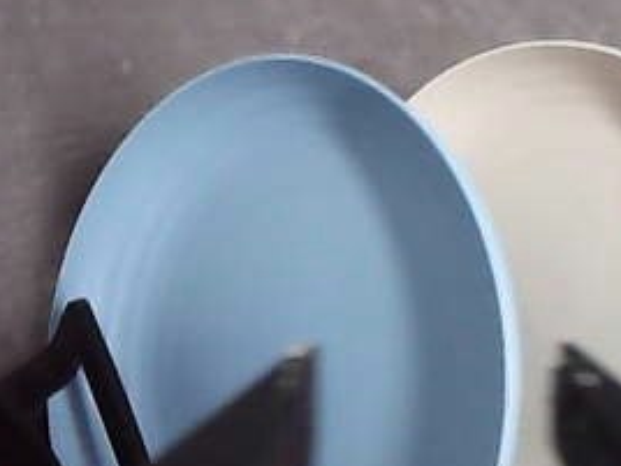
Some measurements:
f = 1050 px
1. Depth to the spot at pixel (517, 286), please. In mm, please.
425 mm
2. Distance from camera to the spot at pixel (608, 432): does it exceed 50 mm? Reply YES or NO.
YES
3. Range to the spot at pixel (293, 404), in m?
0.12 m
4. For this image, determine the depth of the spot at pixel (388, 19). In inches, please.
25 in
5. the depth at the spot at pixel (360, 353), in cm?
34 cm
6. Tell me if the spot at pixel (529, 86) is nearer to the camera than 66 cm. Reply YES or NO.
YES
